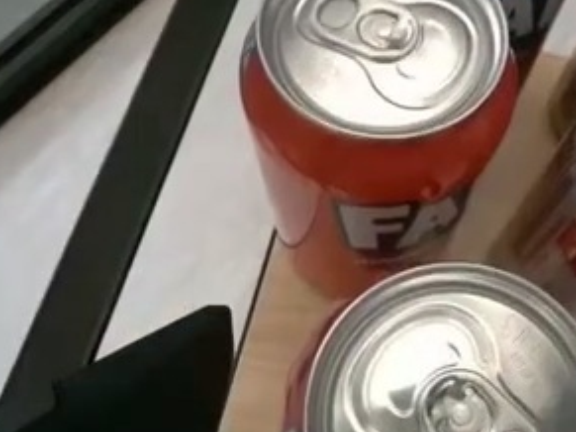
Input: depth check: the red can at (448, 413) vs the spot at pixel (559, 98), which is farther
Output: The spot at pixel (559, 98)
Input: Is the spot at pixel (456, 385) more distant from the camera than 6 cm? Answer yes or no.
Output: Yes
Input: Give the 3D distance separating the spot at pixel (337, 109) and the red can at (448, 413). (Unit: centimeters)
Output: 6 cm
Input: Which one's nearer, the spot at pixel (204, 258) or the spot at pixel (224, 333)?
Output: The spot at pixel (224, 333)
